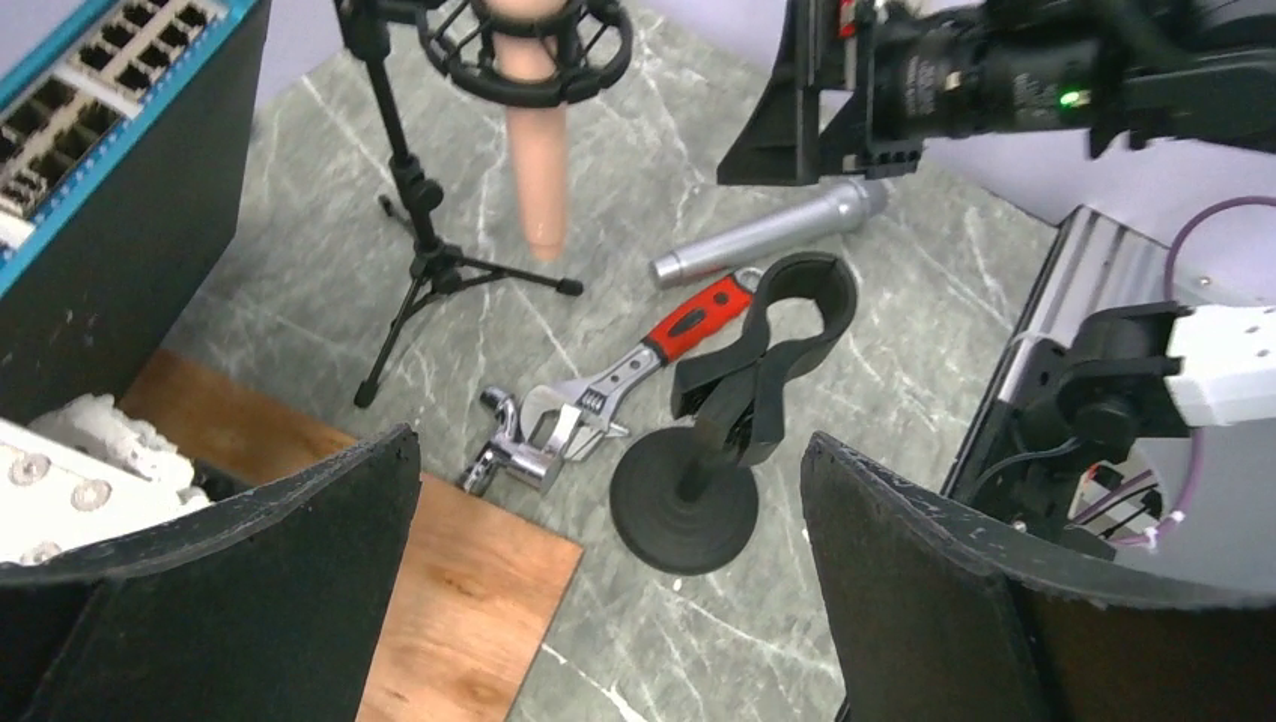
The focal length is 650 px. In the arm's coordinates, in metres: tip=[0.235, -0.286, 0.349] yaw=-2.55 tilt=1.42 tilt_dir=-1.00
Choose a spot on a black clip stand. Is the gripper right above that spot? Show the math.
Black clip stand: at (683, 488)
Spot straight below the gripper: (577, 639)
Offset right in the image ≈ 0.068 m
Offset up in the image ≈ 0.096 m
Image right, in the arm's axes = (cos(yaw), sin(yaw)) = (cos(-2.55), sin(-2.55)) = (-0.830, -0.558)
Image up, in the arm's axes = (-sin(yaw), cos(yaw)) = (0.558, -0.830)
Move = offset right * image right + offset up * image up = 0.068 * (-0.830, -0.558) + 0.096 * (0.558, -0.830) = (-0.003, -0.118) m
Goal = tip + move = (0.235, -0.286) + (-0.003, -0.118) = (0.232, -0.404) m
Length of the move = sqrt((-0.003)^2 + (-0.118)^2) = 0.118 m
Lined up (within 0.02 m)? 0.118 >= 0.02, so no
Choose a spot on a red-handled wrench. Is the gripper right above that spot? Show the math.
Red-handled wrench: at (697, 319)
Spot straight below the gripper: (577, 639)
Offset right in the image ≈ 0.086 m
Offset up in the image ≈ 0.246 m
Image right, in the arm's axes = (cos(yaw), sin(yaw)) = (cos(-2.55), sin(-2.55)) = (-0.830, -0.558)
Image up, in the arm's axes = (-sin(yaw), cos(yaw)) = (0.558, -0.830)
Move = offset right * image right + offset up * image up = 0.086 * (-0.830, -0.558) + 0.246 * (0.558, -0.830) = (0.066, -0.252) m
Goal = tip + move = (0.235, -0.286) + (0.066, -0.252) = (0.301, -0.538) m
Length of the move = sqrt(0.066^2 + (-0.252)^2) = 0.260 m
Lined up (within 0.02 m)? 0.260 >= 0.02, so no
